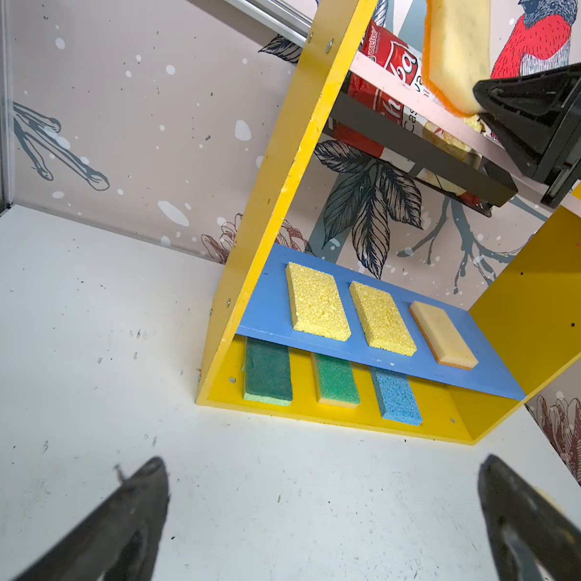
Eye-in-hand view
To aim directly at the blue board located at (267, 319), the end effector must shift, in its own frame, down.
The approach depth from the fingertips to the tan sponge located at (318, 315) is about 0.292 metres.
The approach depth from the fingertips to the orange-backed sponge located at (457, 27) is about 0.260 metres.
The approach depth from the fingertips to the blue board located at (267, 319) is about 0.267 metres.
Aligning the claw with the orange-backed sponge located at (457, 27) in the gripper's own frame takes 0.110 metres right and 0.142 metres up.
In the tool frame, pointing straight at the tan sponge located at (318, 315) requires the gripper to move down.
